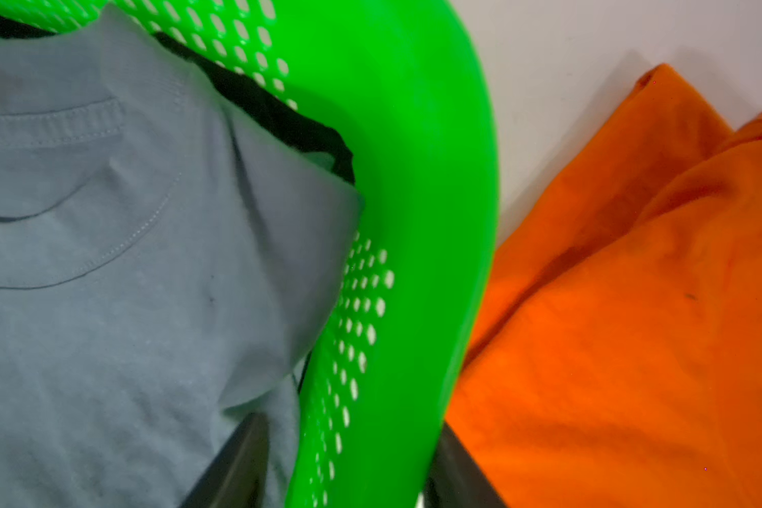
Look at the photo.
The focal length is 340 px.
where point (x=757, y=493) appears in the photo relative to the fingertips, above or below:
Below.
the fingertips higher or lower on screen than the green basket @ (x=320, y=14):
Lower.
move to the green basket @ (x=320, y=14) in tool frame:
Left by 5 mm, up by 96 mm, forward by 35 mm.
